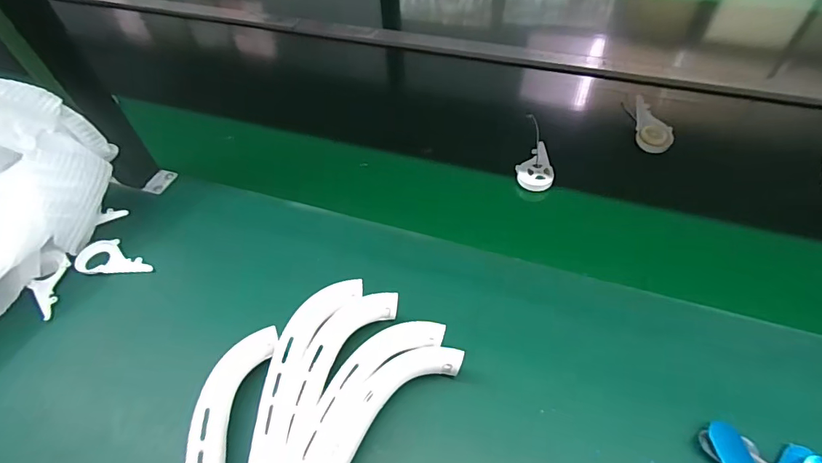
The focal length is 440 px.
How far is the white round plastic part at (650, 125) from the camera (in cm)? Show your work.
Edges: (635, 100), (673, 141)
Physical span ≈ 7.8 cm
Span in pixels = √((673 - 635)² + (141 - 100)²) = 56 px
Depth = focal length · physical span / span in pixels = 440 · 7.8 / 56 = 61.3 cm
